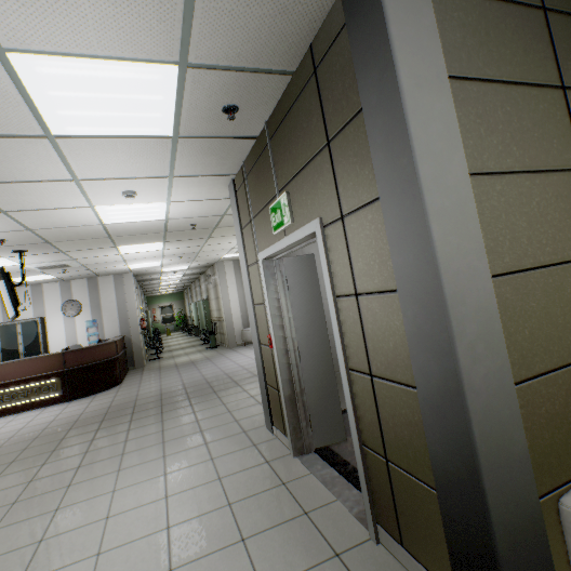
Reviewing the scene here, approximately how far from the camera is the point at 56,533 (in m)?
3.08

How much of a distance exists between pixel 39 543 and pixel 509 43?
16.0 ft

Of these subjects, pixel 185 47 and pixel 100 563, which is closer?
pixel 185 47

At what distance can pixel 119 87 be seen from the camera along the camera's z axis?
2320mm

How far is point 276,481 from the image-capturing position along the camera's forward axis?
3.30 m

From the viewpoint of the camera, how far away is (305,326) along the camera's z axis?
3859 mm

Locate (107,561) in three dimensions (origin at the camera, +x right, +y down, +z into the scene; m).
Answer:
(-1.28, 1.98, 2.62)

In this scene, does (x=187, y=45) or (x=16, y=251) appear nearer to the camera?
(x=187, y=45)

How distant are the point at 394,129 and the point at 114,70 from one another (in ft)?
6.03

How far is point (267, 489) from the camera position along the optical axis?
126 inches

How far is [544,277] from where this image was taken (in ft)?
5.76

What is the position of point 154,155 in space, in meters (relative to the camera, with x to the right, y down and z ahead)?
(-1.34, -1.33, 3.44)

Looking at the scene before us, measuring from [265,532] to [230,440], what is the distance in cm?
187

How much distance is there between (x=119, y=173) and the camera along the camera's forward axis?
3.74 meters

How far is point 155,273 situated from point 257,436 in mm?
10396

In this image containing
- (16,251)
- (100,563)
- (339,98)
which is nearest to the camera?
(339,98)

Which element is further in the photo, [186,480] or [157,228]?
[157,228]

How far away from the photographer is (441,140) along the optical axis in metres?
1.56

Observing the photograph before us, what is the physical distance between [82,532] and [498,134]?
13.7 feet

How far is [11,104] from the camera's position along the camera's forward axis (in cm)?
232

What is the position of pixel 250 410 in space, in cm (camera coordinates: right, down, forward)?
(-54, 192, 548)

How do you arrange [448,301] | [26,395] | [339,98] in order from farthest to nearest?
[26,395]
[339,98]
[448,301]

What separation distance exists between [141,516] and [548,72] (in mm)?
4408
